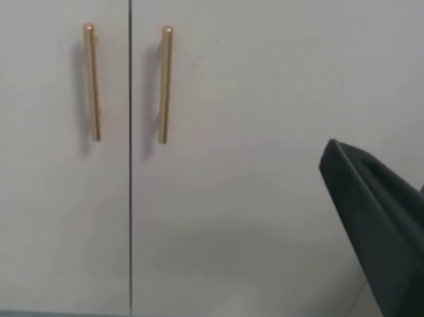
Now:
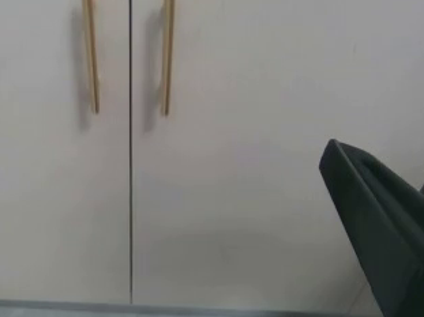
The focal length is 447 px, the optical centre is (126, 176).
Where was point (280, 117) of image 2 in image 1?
[273, 143]
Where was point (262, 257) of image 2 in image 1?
[257, 271]
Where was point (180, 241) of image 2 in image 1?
[178, 256]
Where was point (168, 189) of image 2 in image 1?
[166, 208]
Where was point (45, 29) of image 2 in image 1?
[49, 62]
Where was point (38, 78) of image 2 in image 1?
[42, 106]
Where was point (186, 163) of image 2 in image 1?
[183, 185]
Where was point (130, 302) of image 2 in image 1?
[129, 312]
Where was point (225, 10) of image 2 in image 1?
[220, 46]
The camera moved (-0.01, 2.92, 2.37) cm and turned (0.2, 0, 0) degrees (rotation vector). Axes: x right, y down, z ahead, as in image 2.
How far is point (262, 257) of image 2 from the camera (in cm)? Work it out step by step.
In image 1: (257, 271)
Lens distortion: small
Corrected for the turn = (257, 271) rotated by (-0.2, 0, 0) degrees = (257, 273)
Parallax in y = 273 - 257 = 16 px
Pixels from centre = 273 - 176 = 97 px
Depth = (focal length * move down - pixels from centre * move ahead) / parallax = (447 * 2.92 - 97 * 2.37) / 16 = (1305.24 - 229.89) / 16 = 1075.35 / 16 = 67.2 cm
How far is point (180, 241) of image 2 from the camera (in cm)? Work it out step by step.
In image 1: (178, 256)
Lens distortion: small
Corrected for the turn = (178, 256) rotated by (-0.2, 0, 0) degrees = (178, 258)
Parallax in y = 258 - 241 = 17 px
Pixels from centre = 258 - 176 = 82 px
Depth = (focal length * move down - pixels from centre * move ahead) / parallax = (447 * 2.92 - 82 * 2.37) / 17 = (1305.24 - 194.34) / 17 = 1110.9 / 17 = 65.3 cm
